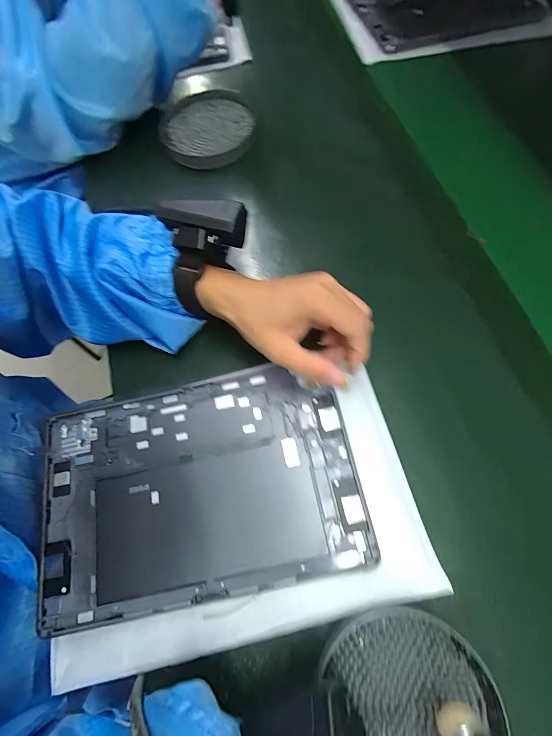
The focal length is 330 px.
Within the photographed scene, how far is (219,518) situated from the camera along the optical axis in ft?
0.856

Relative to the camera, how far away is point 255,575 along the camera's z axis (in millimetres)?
240

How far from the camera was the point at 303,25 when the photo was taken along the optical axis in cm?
49.2

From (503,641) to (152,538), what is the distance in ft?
0.855

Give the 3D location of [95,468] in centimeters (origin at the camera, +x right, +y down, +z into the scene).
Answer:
(-15.4, 8.7, 27.6)

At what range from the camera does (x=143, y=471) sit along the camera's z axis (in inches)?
10.74

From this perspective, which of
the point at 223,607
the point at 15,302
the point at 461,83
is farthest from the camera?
the point at 461,83

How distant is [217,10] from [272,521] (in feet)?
1.965

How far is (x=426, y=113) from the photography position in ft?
2.058

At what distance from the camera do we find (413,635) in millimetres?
219

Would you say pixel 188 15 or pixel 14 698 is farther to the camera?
pixel 188 15

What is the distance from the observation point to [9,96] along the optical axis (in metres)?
0.352

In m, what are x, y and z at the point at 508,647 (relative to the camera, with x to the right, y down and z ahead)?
(0.157, 0.190, 0.219)

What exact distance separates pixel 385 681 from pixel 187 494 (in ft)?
0.608

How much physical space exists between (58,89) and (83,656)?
1.695ft

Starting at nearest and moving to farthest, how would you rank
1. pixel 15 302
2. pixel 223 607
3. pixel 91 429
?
pixel 223 607, pixel 15 302, pixel 91 429

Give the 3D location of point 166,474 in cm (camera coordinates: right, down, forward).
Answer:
(-9.2, 9.0, 27.1)

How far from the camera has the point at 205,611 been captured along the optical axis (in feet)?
0.762

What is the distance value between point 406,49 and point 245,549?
654mm

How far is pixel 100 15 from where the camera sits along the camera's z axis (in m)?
0.332

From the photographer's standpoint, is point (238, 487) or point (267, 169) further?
point (267, 169)

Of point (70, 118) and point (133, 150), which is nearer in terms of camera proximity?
point (70, 118)

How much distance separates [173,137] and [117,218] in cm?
19.6
